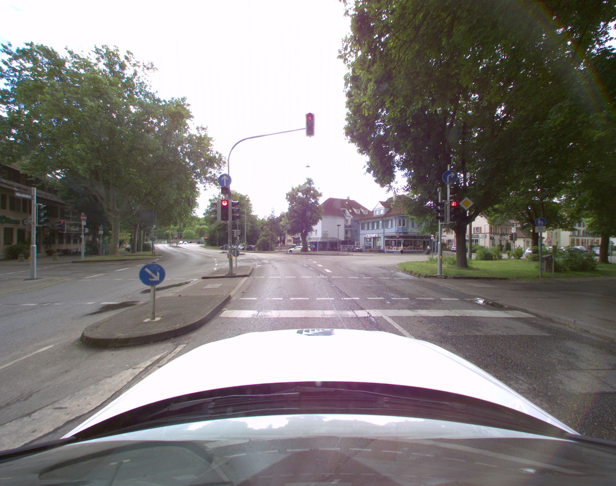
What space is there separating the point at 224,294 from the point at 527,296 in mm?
8605

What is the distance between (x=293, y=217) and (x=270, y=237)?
21.5ft

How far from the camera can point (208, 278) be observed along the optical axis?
1028 centimetres

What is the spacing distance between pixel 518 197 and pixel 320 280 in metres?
22.2

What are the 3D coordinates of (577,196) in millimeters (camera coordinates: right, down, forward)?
(19932, -3360, 17333)

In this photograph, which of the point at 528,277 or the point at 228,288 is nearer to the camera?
the point at 228,288

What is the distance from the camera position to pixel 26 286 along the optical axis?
8.68 meters

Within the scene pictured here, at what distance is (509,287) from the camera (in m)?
8.42

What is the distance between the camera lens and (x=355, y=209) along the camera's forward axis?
62.3 metres

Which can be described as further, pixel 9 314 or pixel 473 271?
pixel 473 271

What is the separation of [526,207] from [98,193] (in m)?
43.6

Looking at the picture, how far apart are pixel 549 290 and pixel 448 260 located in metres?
11.7

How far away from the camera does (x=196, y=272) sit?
12.6 m

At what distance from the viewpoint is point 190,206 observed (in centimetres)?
3500

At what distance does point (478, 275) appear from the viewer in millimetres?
10707

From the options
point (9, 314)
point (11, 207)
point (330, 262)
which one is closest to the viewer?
point (9, 314)

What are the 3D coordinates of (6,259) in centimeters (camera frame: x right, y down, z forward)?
(-2763, 159, 2082)

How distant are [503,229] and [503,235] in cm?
142

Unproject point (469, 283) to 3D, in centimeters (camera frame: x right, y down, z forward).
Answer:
(607, 159, 888)

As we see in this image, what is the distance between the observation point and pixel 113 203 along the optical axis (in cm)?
2275

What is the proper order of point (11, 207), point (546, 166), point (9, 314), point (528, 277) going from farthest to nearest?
point (11, 207)
point (528, 277)
point (546, 166)
point (9, 314)

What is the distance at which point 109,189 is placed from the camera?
24495 millimetres

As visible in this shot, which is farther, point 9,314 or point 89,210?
point 89,210
